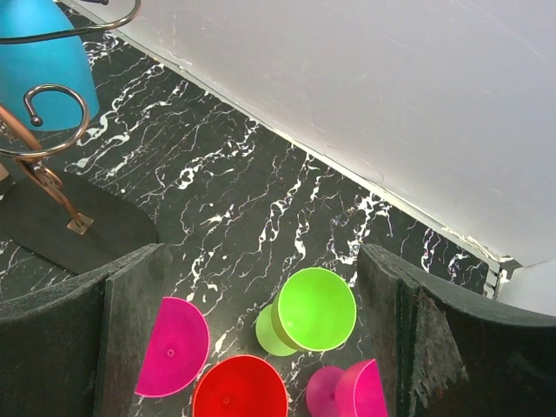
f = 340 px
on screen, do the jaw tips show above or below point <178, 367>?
above
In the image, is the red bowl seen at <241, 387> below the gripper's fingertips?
yes
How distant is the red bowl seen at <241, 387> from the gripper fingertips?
292 millimetres
